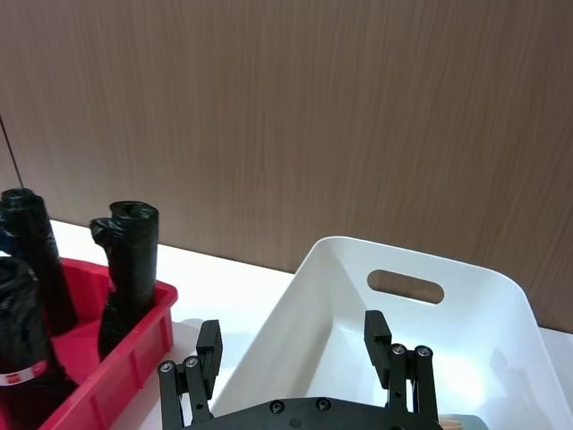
Q: Please report the distance between the lens and the spot at pixel column 277, row 321. A rough figure will do.
A: 0.28 meters or so.
Q: what depth is the spot at pixel column 44, row 43 at
A rough figure will do.
A: It's roughly 0.47 meters from the lens.
Q: need distance the spot at pixel column 277, row 321 to the spot at pixel column 369, row 84
A rough figure will do.
A: roughly 0.26 meters
